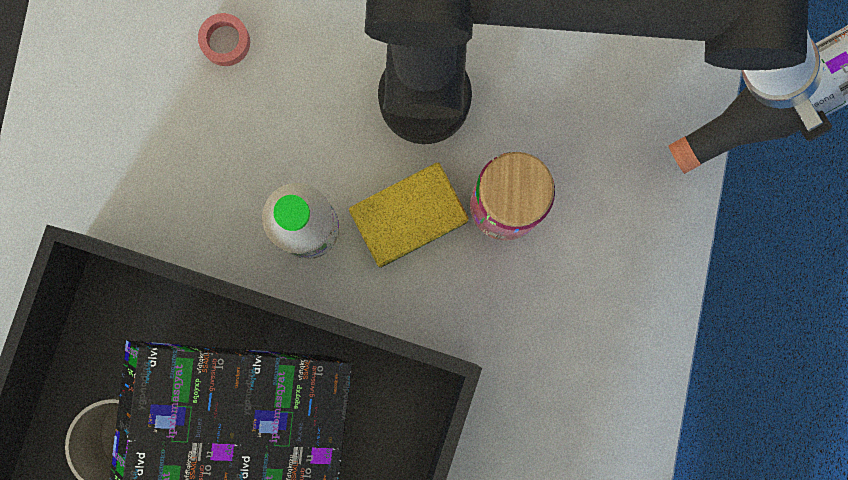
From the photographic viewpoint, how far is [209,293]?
3.800 ft

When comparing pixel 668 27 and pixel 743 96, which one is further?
pixel 743 96

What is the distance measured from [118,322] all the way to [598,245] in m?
0.471

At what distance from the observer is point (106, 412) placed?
113.5cm

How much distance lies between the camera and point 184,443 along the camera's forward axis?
3.260ft

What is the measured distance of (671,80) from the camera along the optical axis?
1178 mm

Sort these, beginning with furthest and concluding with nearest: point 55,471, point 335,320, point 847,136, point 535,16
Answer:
point 847,136 → point 55,471 → point 335,320 → point 535,16

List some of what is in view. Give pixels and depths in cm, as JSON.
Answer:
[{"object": "bottle", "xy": [300, 221], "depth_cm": 100.9}, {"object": "sponge", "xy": [408, 214], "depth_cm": 113.9}]

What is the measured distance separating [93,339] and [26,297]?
0.413ft

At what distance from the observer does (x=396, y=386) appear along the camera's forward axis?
1153 millimetres

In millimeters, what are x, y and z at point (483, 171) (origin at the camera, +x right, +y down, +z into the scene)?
(52, -60, 1041)

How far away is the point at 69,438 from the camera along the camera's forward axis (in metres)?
1.037

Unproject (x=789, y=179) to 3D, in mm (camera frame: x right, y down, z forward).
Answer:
(476, -79, 1558)

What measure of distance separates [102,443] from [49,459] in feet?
0.177

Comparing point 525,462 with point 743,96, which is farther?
point 525,462

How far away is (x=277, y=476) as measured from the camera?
1029 millimetres

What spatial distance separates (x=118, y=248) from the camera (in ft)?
3.425

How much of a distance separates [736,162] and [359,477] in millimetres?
967
